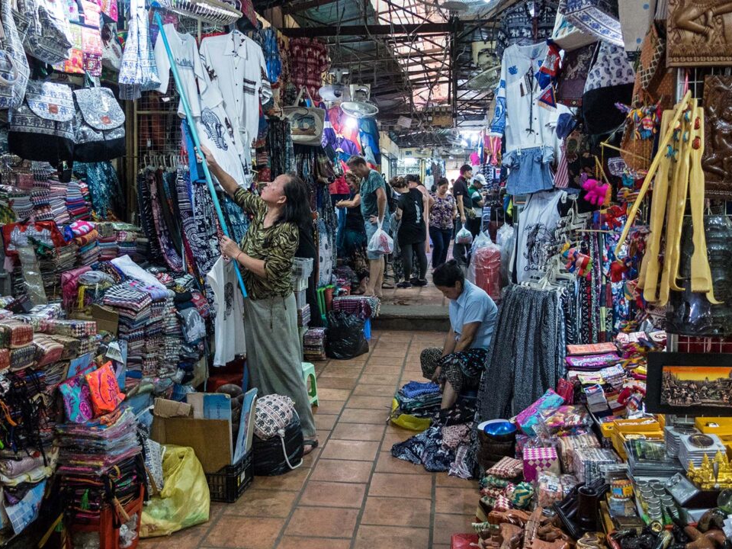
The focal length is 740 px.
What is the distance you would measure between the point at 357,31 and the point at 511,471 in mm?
6005

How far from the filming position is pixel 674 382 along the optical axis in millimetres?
2231

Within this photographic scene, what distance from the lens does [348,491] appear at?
13.8 feet

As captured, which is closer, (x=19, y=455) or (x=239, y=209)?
(x=19, y=455)

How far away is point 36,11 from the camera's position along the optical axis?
11.3ft

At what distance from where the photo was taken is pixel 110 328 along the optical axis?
13.5 ft

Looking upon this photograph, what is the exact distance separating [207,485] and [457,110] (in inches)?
775

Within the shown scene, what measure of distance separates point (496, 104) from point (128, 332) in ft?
12.7

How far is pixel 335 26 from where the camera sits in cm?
794

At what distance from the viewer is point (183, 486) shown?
149 inches

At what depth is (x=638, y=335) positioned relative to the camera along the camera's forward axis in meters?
3.73

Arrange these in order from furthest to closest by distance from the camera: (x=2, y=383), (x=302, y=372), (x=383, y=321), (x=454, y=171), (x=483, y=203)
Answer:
(x=454, y=171), (x=483, y=203), (x=383, y=321), (x=302, y=372), (x=2, y=383)

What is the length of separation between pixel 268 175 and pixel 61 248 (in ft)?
8.69

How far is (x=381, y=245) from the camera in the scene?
362 inches

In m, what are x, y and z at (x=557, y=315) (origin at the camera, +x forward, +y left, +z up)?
(4.33, -1.10, -0.24)

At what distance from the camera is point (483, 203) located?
1132 centimetres

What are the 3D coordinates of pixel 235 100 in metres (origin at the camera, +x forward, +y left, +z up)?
(5.15, 0.91, 1.21)

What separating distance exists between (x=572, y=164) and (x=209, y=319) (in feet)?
8.56

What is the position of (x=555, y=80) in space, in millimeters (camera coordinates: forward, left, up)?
(4237, -1068, 1095)

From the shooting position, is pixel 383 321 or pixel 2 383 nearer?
pixel 2 383

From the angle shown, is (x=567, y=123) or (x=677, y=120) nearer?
(x=677, y=120)

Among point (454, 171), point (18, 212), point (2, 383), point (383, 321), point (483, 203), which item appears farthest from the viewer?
point (454, 171)

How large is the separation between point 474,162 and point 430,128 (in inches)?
64.7
